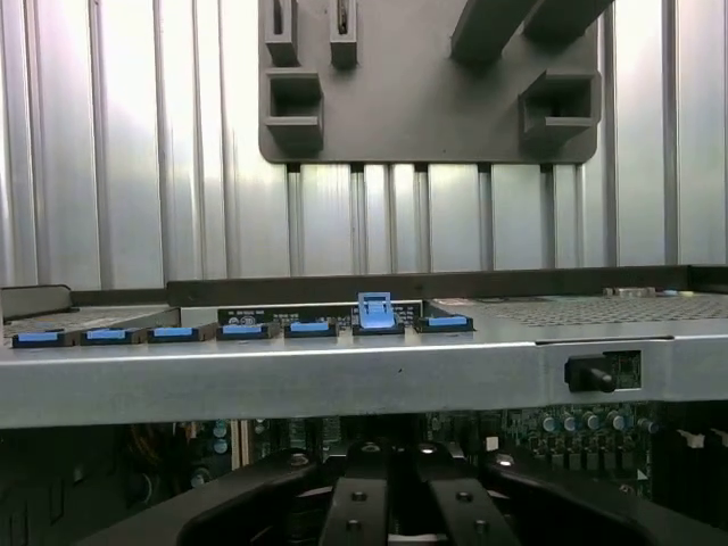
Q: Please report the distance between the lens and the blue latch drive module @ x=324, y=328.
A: ~5.3in
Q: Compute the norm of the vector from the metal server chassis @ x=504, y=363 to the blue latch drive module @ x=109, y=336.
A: ~4.4in
